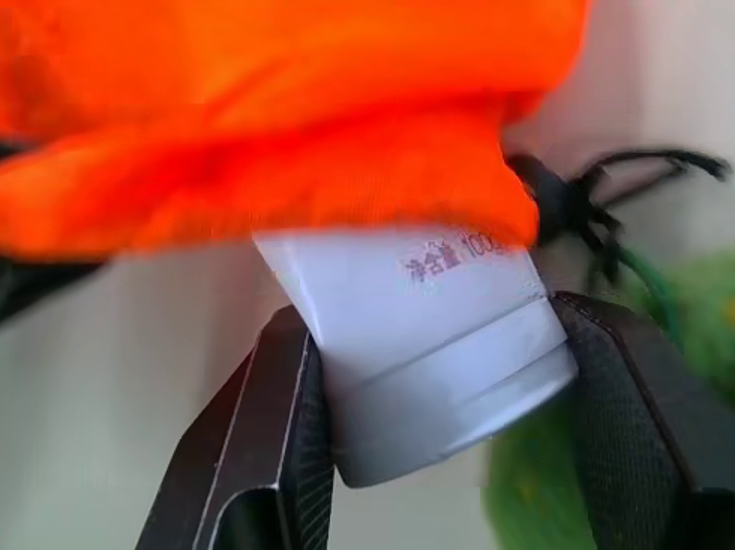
is the white tube thinner than 60 mm across
Return a boolean. Answer: True
Compute the depth of the white tube in camera coordinates. Answer: 78 mm
